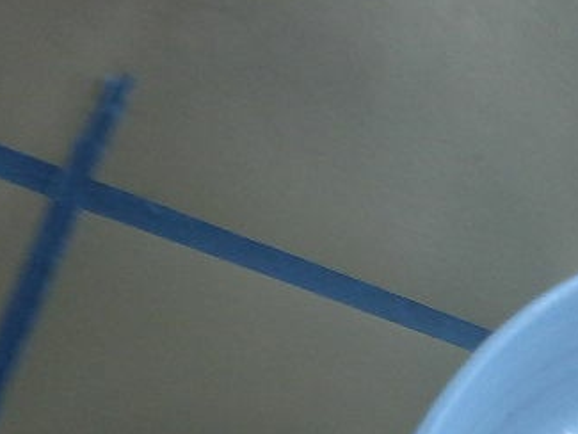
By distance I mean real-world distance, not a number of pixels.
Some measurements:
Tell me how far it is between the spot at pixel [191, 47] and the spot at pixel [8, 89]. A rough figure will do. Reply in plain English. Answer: The vector from the spot at pixel [191, 47] to the spot at pixel [8, 89] has a length of 61 mm.
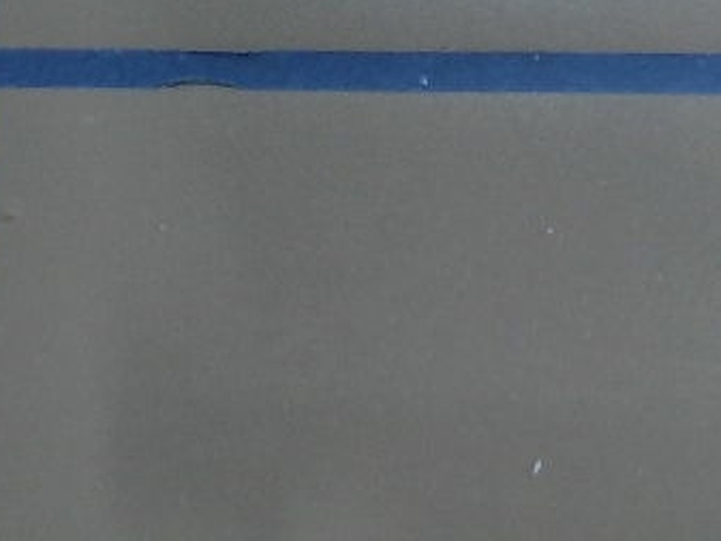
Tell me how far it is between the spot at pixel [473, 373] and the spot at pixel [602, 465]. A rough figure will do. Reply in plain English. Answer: The vector from the spot at pixel [473, 373] to the spot at pixel [602, 465] has a length of 37 mm.
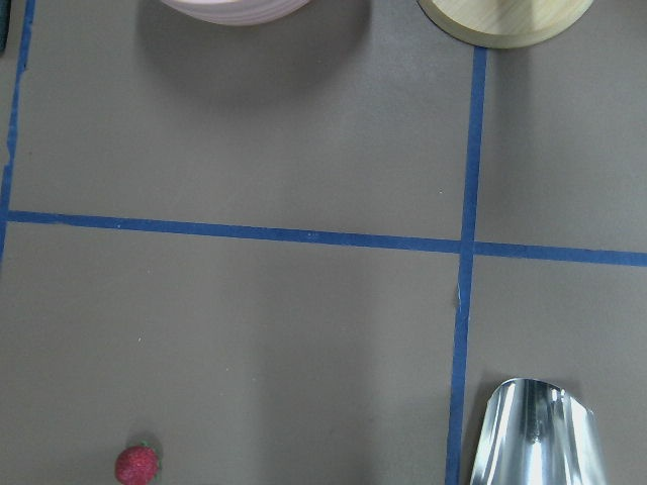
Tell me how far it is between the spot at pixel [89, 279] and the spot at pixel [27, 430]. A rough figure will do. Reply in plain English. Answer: The vector from the spot at pixel [89, 279] to the spot at pixel [27, 430] has a length of 140 mm.
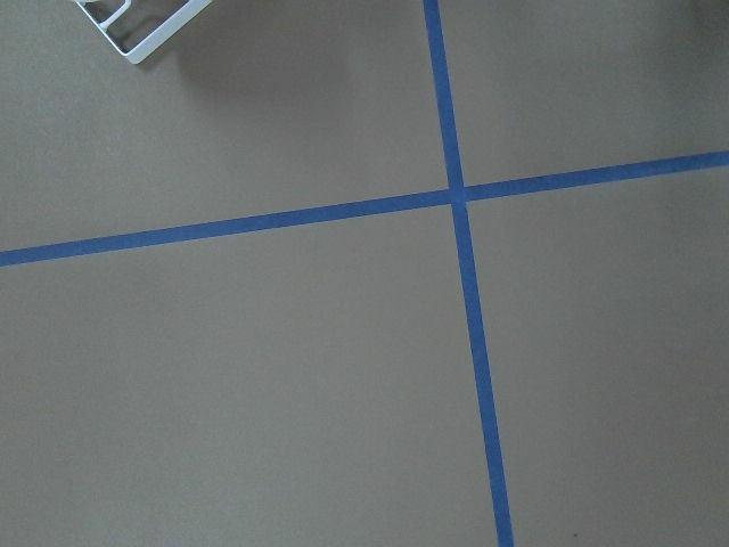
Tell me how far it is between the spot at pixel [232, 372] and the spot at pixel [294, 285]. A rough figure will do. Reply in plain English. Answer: The vector from the spot at pixel [232, 372] to the spot at pixel [294, 285] has a length of 70 mm.
